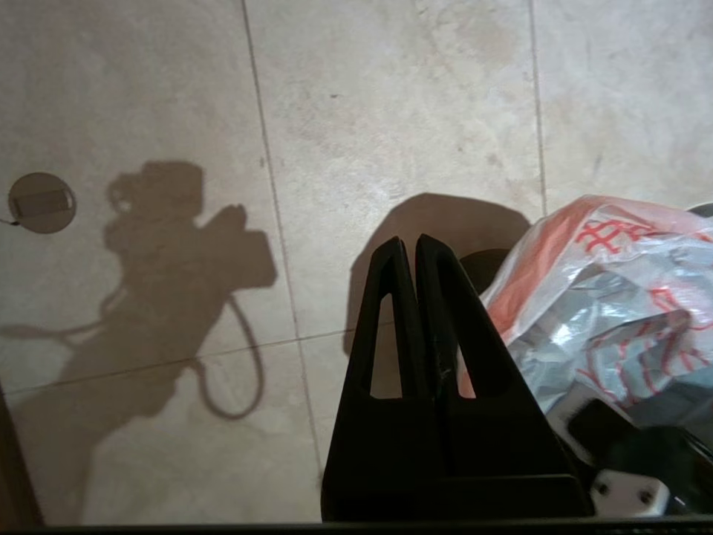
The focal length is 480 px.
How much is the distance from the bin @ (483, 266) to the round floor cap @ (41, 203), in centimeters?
approximately 46.9 centimeters
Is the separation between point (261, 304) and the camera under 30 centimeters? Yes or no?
no
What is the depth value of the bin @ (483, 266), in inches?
approximately 22.0 inches
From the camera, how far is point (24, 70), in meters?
approximately 0.467 meters
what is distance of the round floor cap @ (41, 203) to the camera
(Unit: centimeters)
approximately 48.2 centimeters
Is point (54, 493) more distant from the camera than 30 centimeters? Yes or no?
yes
